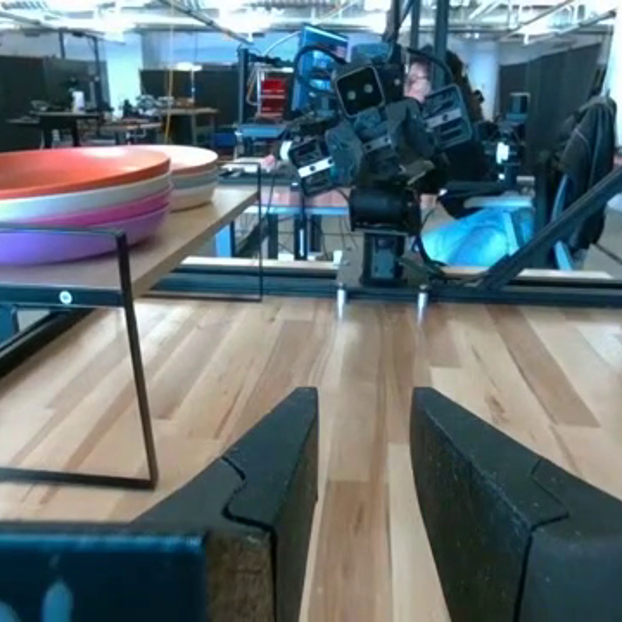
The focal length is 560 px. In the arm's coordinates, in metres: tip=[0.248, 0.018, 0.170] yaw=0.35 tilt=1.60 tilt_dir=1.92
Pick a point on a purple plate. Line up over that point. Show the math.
Purple plate: pixel (6, 246)
Spot straight below the gripper: below the image
Error right in the image ≈ -0.198 m
Error up in the image ≈ 0.229 m
Image right, in the arm's axes = (cos(yaw), sin(yaw)) = (cos(0.35), sin(0.35)) = (0.939, 0.343)
Image up, in the arm's axes = (-sin(yaw), cos(yaw)) = (-0.343, 0.939)
Move = error right × image right + error up × image up = -0.198 × (0.939, 0.343) + 0.229 × (-0.343, 0.939) = (-0.264, 0.147) m
New position = tip + move = (0.248, 0.018) + (-0.264, 0.147) = (-0.016, 0.165) m
Distance to move = √((-0.264)² + 0.147²) = 0.302 m
Lined up before moving (within 0.02 m)? 0.302 ≥ 0.02, so no
